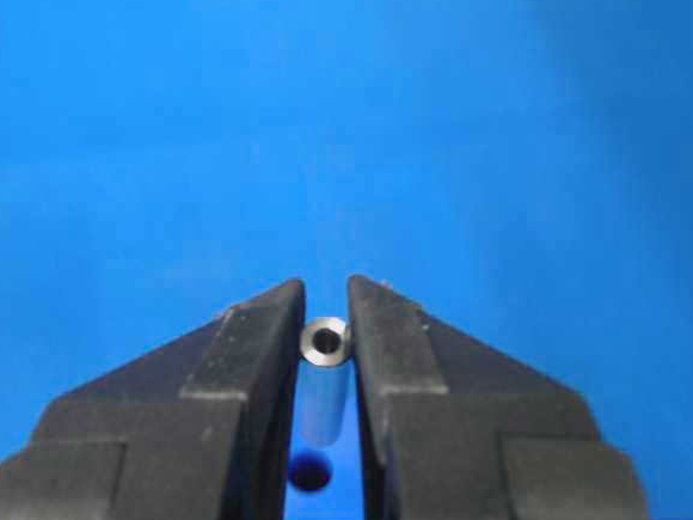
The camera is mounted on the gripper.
(1) Distance, point (492, 265) to point (206, 194) (millimetres)? Roughly is fine. Spell it out.
Solution: One hundred nineteen millimetres
(2) Please tell me the depth of point (23, 25) as seen from the camera. I need it in millimetres. Roughly is fine. Spell it out.
Solution: Three hundred seventy-one millimetres
(3) What's the z-distance of point (565, 57) from the camera (millimetres)? Roughly is fine. Spell it out.
Solution: Three hundred sixty-five millimetres
(4) Which one is closer up, point (492, 265) or point (238, 26)?
Solution: Point (492, 265)
(5) Does the gap between the lens and point (12, 323) exceed 200 millimetres? Yes or no?
Solution: Yes
(6) I'm wondering how far point (565, 57) is from point (12, 323). I need it in millimetres. Roughly is fine. Spell it out.
Solution: Two hundred sixty-seven millimetres
